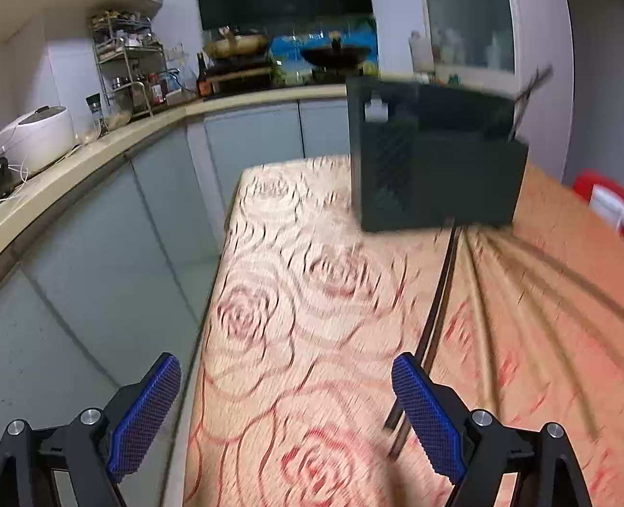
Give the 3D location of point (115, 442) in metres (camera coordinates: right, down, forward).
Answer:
(-0.050, 0.048, 0.052)

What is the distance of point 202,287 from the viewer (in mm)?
1103

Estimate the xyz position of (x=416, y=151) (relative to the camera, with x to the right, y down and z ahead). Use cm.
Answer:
(10.3, -10.0, 26.3)

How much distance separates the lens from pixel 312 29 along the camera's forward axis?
1.231 m

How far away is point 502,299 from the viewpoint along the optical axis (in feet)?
0.736

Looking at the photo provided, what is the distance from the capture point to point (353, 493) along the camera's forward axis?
0.118 metres

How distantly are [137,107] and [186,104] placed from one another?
0.222m

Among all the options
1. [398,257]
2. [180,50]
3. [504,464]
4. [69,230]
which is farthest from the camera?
[180,50]

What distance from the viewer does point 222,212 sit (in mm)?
1249

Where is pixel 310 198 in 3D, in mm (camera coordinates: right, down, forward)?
(-1, -76, 404)

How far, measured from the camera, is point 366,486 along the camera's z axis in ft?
0.396

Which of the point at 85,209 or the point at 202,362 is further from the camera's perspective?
the point at 85,209

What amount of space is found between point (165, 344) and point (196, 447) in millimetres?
719

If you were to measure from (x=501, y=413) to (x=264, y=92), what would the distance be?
3.722ft

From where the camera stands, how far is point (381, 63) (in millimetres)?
1354

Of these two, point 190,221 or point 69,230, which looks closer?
point 69,230

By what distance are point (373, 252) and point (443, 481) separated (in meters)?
0.217

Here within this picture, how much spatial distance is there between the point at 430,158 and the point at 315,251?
152 mm

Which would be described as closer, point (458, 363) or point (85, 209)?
point (458, 363)

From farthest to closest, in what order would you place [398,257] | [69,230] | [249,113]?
1. [249,113]
2. [69,230]
3. [398,257]

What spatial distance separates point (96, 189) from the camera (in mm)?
503

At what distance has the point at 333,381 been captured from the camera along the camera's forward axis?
17.9 cm

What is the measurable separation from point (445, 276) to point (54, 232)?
0.590 m
